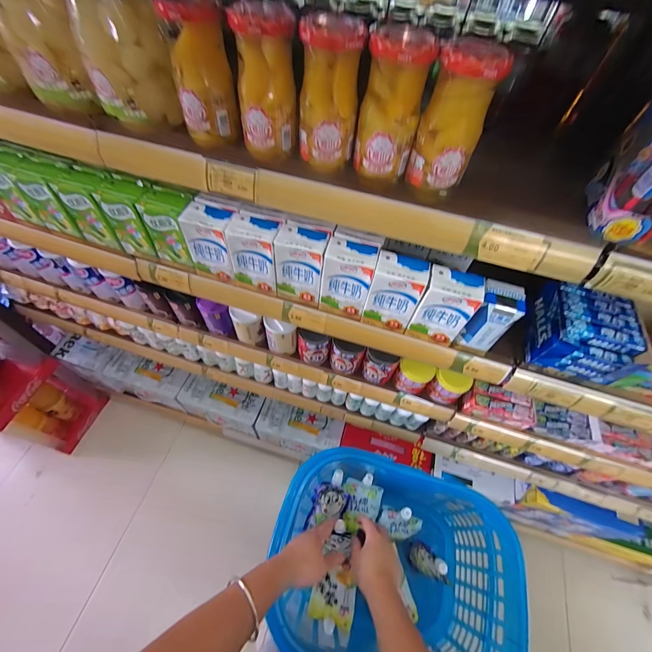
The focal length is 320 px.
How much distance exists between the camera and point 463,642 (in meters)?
0.584

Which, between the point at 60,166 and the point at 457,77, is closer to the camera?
the point at 457,77

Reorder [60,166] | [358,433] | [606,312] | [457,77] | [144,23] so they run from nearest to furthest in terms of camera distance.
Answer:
1. [457,77]
2. [144,23]
3. [606,312]
4. [60,166]
5. [358,433]

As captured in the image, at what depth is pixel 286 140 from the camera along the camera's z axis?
0.355m

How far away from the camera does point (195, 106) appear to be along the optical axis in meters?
0.341

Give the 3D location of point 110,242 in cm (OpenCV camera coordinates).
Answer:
(-34.7, -13.4, 51.3)

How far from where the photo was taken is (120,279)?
606 mm

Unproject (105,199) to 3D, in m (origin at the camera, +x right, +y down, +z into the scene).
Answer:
(-0.299, -0.171, 0.432)

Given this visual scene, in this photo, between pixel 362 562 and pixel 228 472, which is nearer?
pixel 362 562

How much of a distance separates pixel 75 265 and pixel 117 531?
1.068 m

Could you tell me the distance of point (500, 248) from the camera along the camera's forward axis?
346 mm

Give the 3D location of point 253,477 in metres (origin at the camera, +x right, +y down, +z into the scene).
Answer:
(-0.319, 0.669, 1.408)

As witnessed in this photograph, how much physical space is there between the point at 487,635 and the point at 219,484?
1089 millimetres

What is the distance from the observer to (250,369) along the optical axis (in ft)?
2.607

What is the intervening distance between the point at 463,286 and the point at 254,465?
132.8 cm

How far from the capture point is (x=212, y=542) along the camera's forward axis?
127.1 centimetres

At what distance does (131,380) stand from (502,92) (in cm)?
126.3

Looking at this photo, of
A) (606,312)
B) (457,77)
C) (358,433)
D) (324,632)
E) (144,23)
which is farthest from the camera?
(358,433)

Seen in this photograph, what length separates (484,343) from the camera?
1.405 ft

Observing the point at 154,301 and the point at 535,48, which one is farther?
the point at 154,301

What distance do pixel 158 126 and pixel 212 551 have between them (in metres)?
1.452

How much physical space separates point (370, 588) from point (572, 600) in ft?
3.833

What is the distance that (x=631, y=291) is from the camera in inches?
13.24
